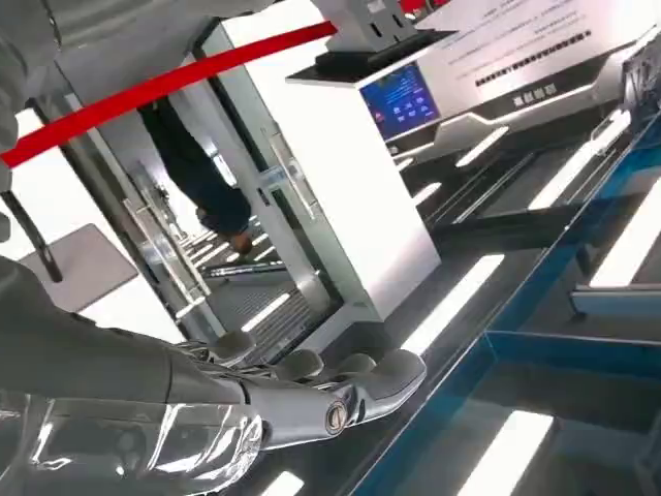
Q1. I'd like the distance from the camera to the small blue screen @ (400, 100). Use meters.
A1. Approximately 6.448 m.

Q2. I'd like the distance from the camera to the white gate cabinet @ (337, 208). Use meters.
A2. Roughly 3.500 m from the viewpoint.

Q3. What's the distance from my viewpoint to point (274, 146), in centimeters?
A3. Roughly 339.9 cm from the viewpoint.

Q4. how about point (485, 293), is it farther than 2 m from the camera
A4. yes

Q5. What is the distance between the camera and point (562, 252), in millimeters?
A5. Point (562, 252) sits about 3019 mm away.

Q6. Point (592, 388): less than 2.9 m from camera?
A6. yes

